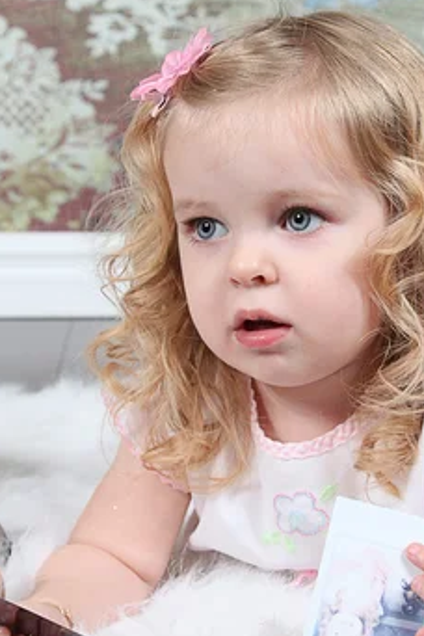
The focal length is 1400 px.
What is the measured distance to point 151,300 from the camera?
113 centimetres

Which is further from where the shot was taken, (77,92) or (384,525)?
(77,92)

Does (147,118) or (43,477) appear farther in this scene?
(43,477)

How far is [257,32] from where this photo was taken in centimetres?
104

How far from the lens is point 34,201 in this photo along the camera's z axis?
2.67 m

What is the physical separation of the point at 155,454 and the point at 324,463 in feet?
0.46

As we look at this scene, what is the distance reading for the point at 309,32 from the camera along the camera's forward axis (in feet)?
3.34

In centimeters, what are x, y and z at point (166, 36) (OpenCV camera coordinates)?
(-9, -53, 261)

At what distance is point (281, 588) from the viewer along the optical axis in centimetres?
106

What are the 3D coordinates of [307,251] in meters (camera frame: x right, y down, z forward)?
(0.06, -0.04, 0.94)

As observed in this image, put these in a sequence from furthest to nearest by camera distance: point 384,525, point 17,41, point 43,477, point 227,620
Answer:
1. point 17,41
2. point 43,477
3. point 227,620
4. point 384,525

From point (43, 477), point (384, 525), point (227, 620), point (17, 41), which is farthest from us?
point (17, 41)

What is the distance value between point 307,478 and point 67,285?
5.44 feet

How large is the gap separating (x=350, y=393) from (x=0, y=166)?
66.9 inches

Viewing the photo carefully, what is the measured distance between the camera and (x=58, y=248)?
2.68 metres

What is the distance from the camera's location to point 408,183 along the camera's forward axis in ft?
3.18

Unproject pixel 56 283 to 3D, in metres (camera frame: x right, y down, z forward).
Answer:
(-0.30, -0.07, 2.70)

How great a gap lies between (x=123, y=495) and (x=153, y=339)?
5.1 inches

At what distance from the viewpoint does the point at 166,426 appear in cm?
114

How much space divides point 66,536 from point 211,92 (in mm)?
451

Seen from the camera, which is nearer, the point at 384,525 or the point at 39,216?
the point at 384,525

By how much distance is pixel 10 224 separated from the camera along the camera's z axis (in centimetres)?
268

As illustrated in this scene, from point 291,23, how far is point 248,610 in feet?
1.43
